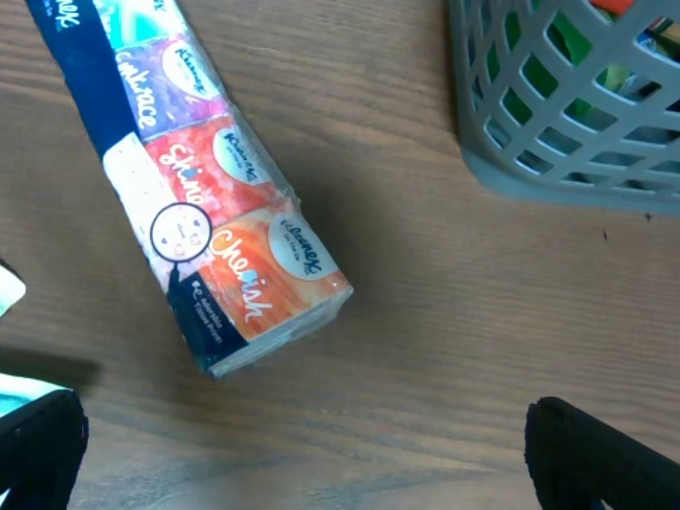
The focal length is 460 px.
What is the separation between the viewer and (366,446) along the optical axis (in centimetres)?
23.6

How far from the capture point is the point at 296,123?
0.963ft

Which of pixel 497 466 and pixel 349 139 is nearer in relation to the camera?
pixel 497 466

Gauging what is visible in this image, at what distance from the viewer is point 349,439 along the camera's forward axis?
0.772 ft

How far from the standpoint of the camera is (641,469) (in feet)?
0.220

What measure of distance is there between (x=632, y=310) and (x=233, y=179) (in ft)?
0.827

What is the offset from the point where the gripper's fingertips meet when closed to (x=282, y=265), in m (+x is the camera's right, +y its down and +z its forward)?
(-0.017, -0.029, 0.104)

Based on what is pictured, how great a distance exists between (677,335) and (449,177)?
0.548ft

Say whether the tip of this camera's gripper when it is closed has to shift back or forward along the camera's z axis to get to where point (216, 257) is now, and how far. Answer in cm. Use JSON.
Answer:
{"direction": "forward", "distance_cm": 10.0}

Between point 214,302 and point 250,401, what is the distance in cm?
7.0

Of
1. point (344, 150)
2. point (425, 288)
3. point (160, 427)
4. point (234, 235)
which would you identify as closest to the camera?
point (234, 235)

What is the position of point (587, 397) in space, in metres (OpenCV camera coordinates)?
(0.138, 0.080, 0.268)

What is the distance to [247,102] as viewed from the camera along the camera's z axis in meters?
0.292

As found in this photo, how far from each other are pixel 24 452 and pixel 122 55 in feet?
0.674

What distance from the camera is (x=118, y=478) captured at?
20.9 cm

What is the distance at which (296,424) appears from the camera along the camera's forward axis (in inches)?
9.16

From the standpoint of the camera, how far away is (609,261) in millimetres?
302

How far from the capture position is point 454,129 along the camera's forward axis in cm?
31.5

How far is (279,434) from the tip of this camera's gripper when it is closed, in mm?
148

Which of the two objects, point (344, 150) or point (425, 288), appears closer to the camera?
point (425, 288)

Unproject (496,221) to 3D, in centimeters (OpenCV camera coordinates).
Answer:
(9.7, -2.1, 29.6)

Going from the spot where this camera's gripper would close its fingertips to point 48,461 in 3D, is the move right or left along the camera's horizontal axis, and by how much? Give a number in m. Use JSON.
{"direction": "left", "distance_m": 0.045}

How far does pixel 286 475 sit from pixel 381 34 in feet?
0.962

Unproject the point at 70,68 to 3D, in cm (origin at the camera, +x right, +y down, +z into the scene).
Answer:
(-13.3, -9.2, 21.6)

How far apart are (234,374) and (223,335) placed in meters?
0.056

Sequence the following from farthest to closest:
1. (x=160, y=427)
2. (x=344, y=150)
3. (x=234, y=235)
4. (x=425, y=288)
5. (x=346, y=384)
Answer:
(x=344, y=150)
(x=425, y=288)
(x=346, y=384)
(x=160, y=427)
(x=234, y=235)

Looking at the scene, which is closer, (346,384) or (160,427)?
(160,427)
